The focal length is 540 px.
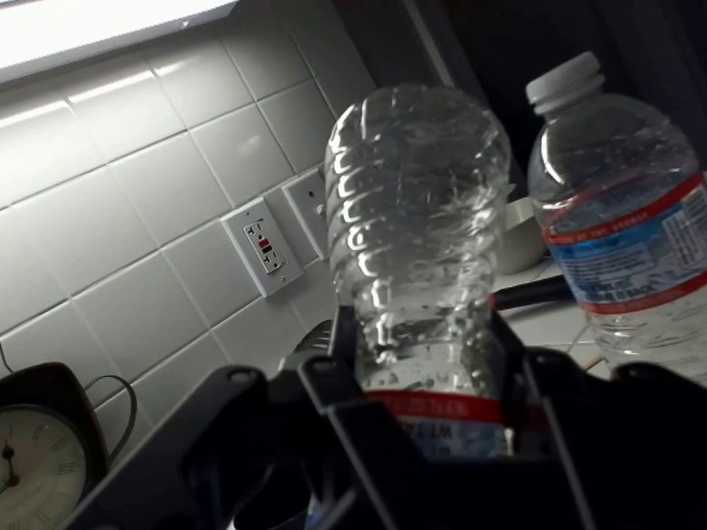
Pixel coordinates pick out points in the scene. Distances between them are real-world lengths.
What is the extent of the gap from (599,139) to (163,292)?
0.536 metres

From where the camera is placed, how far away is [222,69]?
0.779 m

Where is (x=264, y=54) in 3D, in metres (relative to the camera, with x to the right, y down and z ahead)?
(-0.140, -0.327, 0.833)

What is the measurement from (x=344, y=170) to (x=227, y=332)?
0.564m

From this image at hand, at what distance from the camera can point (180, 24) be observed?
0.704m

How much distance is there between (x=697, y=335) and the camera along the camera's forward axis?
0.235m

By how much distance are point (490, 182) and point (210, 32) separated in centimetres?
75.1

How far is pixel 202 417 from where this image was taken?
0.104 m

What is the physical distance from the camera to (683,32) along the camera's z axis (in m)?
1.196

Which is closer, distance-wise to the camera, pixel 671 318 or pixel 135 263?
pixel 671 318

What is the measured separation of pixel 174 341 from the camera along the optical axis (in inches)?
25.06

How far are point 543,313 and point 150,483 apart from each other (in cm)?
47.8

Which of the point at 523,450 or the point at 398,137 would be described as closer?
the point at 523,450

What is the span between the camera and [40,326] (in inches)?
21.77

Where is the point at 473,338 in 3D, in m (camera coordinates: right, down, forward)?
(0.030, 0.019, 0.140)

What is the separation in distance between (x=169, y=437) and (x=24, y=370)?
19.13 inches

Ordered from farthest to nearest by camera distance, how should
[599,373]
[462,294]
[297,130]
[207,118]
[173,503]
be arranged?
1. [297,130]
2. [207,118]
3. [599,373]
4. [462,294]
5. [173,503]

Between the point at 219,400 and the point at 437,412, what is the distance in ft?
0.162

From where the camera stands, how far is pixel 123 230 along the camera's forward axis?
0.633 m

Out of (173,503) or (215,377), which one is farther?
(215,377)

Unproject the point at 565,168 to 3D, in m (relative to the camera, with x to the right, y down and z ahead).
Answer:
(0.090, -0.041, 0.238)

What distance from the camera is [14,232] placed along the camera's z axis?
0.562m

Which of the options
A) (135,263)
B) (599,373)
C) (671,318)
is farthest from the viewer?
(135,263)
